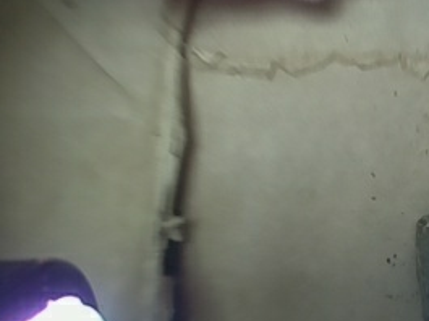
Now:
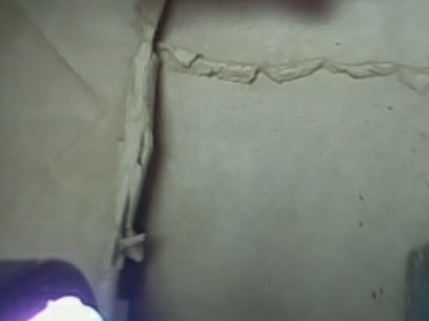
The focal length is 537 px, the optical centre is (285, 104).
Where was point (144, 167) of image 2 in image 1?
[179, 158]
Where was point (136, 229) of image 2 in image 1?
[176, 213]
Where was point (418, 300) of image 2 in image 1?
[428, 264]
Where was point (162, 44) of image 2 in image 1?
[188, 47]
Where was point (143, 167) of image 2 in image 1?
[178, 158]
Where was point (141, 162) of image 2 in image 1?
[175, 154]
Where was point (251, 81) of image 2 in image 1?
[270, 77]
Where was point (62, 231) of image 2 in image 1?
[107, 218]
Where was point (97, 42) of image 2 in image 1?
[129, 48]
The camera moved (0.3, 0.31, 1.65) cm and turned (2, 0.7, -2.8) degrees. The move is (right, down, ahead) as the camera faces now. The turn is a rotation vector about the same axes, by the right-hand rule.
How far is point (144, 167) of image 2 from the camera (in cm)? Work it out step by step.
In image 1: (179, 158)
Lens distortion: small
Without the rotation = (179, 158) rotated by (-2, -0.7, 2.8) degrees = (169, 172)
Parallax in x = 169 - 144 = 25 px
Pixels from centre = 169 - 285 = -116 px
Depth = (focal length * move right - pixels from centre * move ahead) / parallax = (537 * 0.3 - (-116) * 1.65) / 25 = (161.1 - (-191.4)) / 25 = 352.5 / 25 = 14.1 cm
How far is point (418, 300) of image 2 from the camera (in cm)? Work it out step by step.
In image 1: (428, 264)
Lens distortion: small
Without the rotation = (428, 264) rotated by (-2, -0.7, 2.8) degrees = (414, 291)
Parallax in y = 291 - 300 = -9 px, too small to triangulate
Depth by eye ~ 13.7 cm
